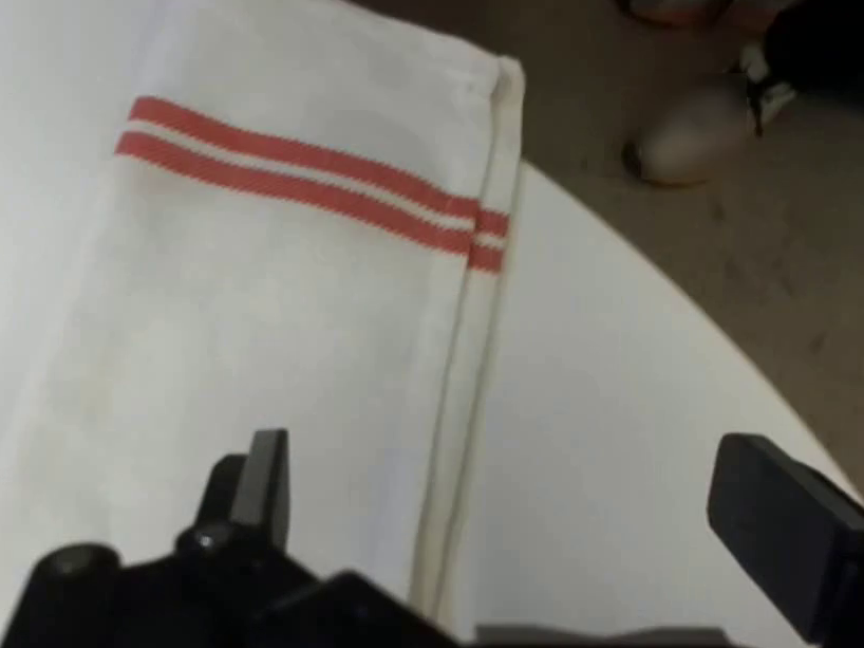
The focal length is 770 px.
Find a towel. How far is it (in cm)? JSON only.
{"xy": [282, 304], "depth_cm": 26.6}
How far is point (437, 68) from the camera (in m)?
0.288
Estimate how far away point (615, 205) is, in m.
1.142
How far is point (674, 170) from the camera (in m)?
1.134
